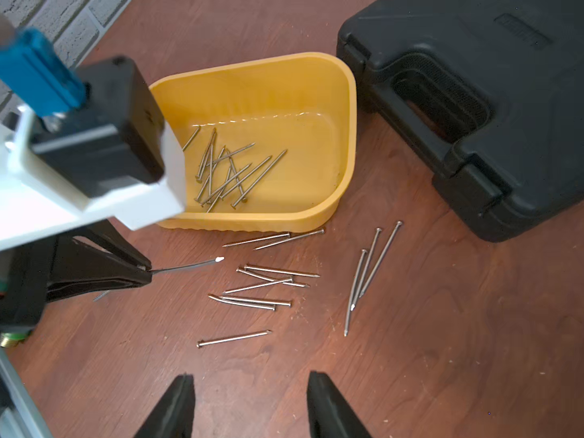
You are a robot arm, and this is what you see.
The off-center distance of the loose nails located at <260, 285> from the gripper centerline is 0.6 cm right.
From the lens, the loose nails located at <260, 285> is about 26.8 cm away.
